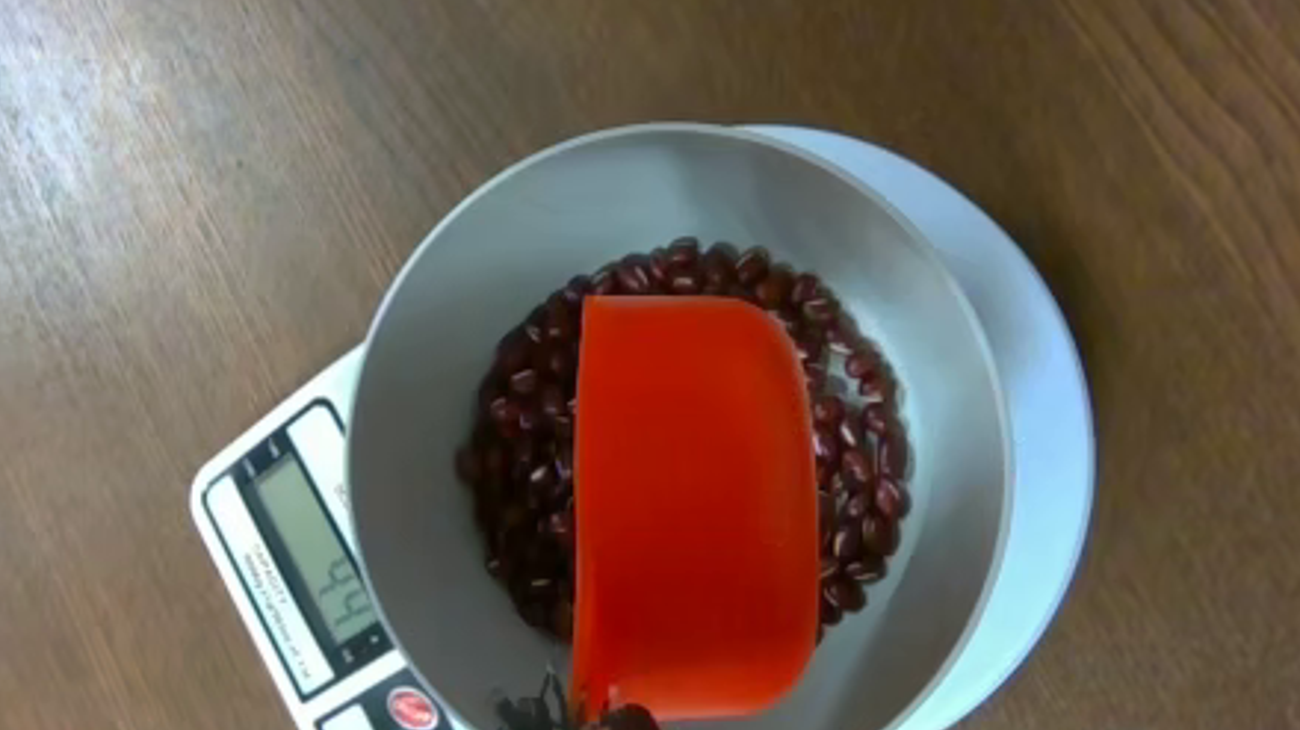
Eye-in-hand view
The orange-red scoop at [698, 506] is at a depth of 10.9cm.
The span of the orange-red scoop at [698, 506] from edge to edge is 2.8cm.
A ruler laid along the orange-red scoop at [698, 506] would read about 5.1cm.
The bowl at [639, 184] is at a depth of 18.9cm.
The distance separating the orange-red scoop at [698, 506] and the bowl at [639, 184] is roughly 9.7cm.
